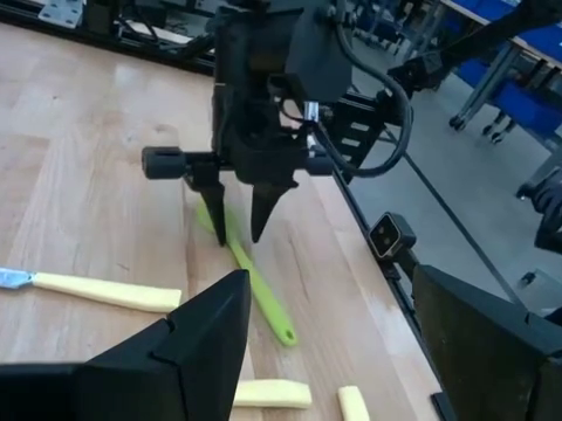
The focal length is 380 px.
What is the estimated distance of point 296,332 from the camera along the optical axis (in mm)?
338

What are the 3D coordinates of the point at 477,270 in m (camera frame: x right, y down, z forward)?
(1.097, 0.337, 2.073)

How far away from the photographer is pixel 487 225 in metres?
2.525

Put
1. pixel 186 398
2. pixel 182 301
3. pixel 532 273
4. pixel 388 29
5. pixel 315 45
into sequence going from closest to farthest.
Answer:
pixel 186 398, pixel 315 45, pixel 182 301, pixel 532 273, pixel 388 29

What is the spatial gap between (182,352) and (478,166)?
3714 millimetres

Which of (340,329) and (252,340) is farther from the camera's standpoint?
(340,329)

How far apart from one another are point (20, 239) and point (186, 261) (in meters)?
0.134

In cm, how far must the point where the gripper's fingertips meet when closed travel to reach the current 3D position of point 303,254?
31.3

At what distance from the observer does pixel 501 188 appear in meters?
3.087

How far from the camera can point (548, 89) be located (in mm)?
3508

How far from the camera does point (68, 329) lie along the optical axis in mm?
270

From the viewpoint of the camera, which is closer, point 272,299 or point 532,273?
point 272,299

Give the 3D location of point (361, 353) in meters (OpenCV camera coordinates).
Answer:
(0.074, 0.132, 0.345)

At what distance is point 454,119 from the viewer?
12.760ft

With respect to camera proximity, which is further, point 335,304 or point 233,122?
point 335,304

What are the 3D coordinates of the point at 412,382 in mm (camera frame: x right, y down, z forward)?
(120, 158, 339)

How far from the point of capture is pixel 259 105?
317mm

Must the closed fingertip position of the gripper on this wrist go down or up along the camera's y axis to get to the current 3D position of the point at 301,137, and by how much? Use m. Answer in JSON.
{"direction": "up", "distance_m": 0.079}

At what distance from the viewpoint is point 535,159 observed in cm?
380.8

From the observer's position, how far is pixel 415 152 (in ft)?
9.900

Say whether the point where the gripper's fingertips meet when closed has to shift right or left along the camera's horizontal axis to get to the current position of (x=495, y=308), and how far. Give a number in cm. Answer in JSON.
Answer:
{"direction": "right", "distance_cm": 3.0}

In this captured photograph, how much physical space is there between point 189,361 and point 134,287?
0.870ft

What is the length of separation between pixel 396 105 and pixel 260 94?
0.612 meters

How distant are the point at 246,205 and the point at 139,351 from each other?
389 mm

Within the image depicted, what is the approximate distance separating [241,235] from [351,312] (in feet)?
0.459

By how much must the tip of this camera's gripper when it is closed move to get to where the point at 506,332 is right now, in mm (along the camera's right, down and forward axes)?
(26, 1, -44)

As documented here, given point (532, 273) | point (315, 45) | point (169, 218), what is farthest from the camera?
point (532, 273)
